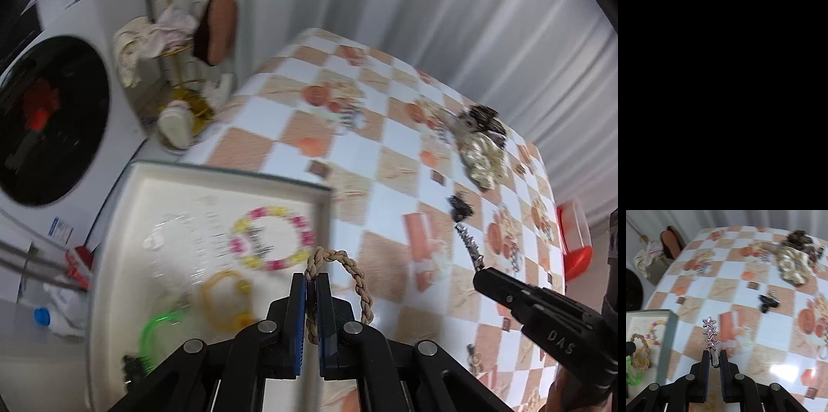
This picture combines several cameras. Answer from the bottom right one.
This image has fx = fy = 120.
Relative to the camera, the star hair clip near x=710, y=333 sits at a depth of 0.140 meters.
Pixel x=674, y=256 and the tray near x=670, y=339 differ in depth, and the closer of them is the tray near x=670, y=339.
In camera coordinates, pixel x=713, y=298 has a depth of 0.266 meters.
